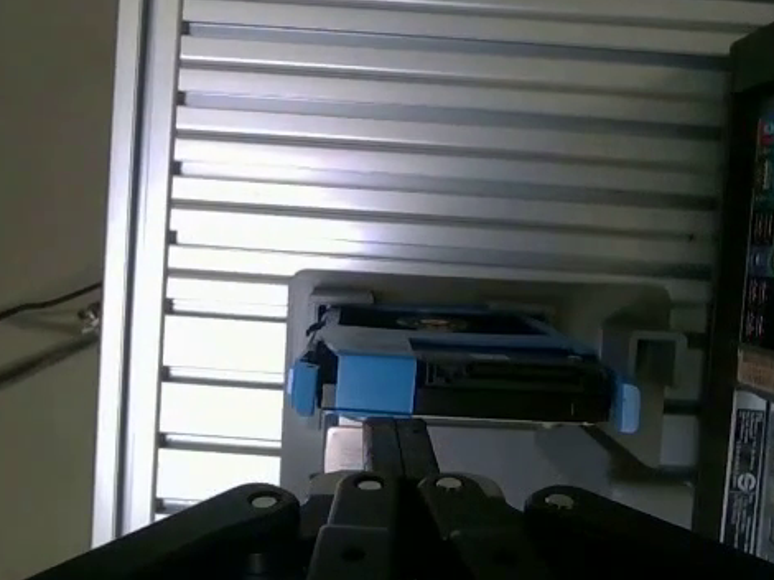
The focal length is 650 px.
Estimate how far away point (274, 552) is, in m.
0.11
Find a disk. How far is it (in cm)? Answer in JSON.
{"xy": [481, 379], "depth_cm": 22.3}
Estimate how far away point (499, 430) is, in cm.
37.1
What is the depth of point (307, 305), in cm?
36.6
